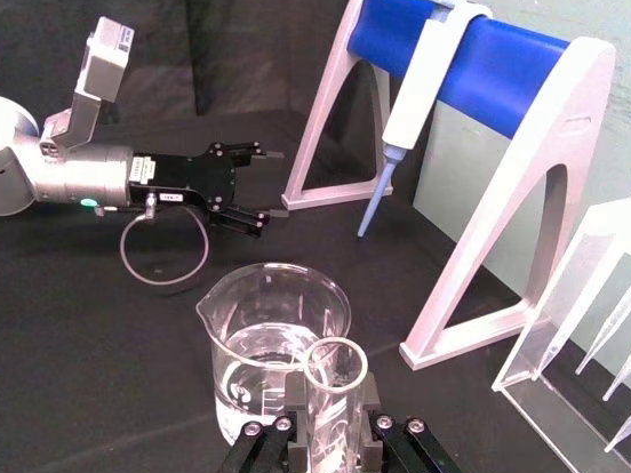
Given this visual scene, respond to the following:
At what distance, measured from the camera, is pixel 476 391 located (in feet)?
1.29

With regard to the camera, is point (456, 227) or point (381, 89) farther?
point (456, 227)

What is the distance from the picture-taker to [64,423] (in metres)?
0.33

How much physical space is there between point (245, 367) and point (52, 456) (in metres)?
0.18

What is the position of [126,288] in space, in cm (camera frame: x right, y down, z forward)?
(-19.3, 5.3, 44.9)

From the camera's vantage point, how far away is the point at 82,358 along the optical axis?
1.235 feet

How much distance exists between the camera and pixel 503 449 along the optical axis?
0.35m

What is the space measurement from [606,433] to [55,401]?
442mm

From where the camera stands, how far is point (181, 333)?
41.1 cm

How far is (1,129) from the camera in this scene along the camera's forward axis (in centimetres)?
35.9

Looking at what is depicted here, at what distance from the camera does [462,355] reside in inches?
16.77

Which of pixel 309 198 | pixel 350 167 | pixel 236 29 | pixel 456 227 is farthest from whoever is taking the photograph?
pixel 456 227

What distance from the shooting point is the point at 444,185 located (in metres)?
0.97

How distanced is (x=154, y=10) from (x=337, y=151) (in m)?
0.37

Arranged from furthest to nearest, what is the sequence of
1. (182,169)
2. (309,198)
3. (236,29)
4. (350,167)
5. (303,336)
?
(236,29) > (350,167) > (309,198) > (182,169) > (303,336)

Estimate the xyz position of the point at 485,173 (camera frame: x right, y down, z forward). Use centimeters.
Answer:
(32.2, -12.0, 86.9)

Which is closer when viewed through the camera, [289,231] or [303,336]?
[303,336]

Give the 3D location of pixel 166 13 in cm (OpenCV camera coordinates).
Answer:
(-23.9, -35.9, 71.2)

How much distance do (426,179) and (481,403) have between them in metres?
0.69

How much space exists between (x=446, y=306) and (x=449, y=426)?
9.6 centimetres

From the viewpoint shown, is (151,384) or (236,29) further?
(236,29)

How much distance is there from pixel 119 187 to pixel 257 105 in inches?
20.71

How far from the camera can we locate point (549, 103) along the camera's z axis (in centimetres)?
29.6
